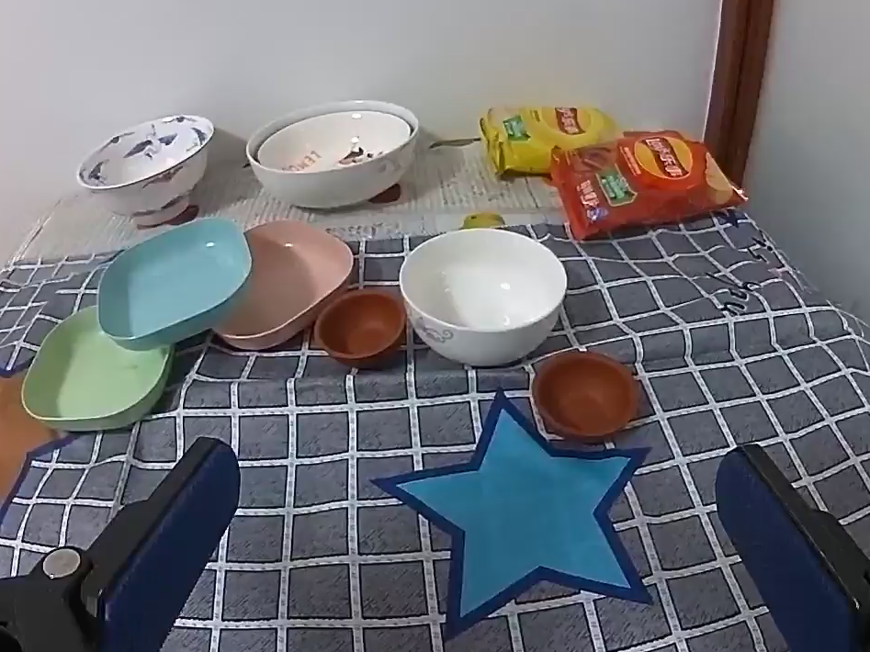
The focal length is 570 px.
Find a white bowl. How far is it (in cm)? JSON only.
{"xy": [483, 294], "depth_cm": 45.9}
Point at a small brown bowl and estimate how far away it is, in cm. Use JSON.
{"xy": [585, 394], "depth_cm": 38.6}
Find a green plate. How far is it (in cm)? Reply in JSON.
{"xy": [85, 381], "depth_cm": 40.0}
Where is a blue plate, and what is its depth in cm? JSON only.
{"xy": [177, 282], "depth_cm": 45.4}
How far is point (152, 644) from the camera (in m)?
0.066
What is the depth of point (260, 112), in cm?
68.0
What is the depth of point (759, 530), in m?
0.088
